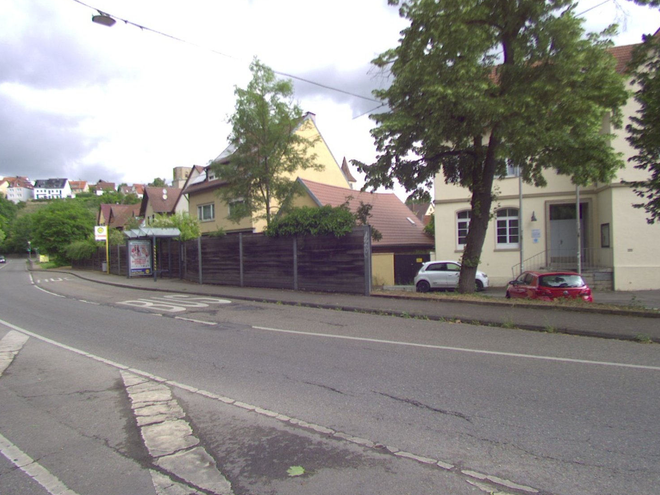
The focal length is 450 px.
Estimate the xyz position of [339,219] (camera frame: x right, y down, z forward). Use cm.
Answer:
(27, -84, 1383)

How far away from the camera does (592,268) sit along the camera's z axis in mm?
21116

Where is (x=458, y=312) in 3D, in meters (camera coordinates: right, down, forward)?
(2.78, 1.39, 10.03)

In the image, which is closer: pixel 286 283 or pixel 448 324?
pixel 448 324

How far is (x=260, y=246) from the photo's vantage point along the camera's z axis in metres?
16.6

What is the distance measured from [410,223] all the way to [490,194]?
2360 cm

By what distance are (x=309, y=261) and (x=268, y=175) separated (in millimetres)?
4420

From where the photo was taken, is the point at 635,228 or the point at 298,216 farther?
the point at 635,228

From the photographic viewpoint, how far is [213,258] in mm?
18627

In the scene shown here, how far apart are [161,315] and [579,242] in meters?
21.6

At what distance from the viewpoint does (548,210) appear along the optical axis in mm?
23728

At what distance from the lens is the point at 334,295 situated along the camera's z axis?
1398 centimetres

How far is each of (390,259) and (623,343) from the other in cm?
1921

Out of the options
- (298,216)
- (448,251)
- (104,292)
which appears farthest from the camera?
(448,251)

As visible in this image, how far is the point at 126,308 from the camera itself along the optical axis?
1340cm

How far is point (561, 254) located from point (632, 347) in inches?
748

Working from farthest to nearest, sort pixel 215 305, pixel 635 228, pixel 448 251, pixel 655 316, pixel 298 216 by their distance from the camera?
pixel 448 251 → pixel 635 228 → pixel 298 216 → pixel 215 305 → pixel 655 316

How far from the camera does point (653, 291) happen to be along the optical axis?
2014 centimetres

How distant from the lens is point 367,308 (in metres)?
10.9

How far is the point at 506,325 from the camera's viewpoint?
28.9 ft

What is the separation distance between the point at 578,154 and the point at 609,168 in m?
0.92

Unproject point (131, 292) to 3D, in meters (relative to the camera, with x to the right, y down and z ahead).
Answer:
(-8.61, 1.89, 18.61)

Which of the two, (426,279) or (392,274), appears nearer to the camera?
(426,279)
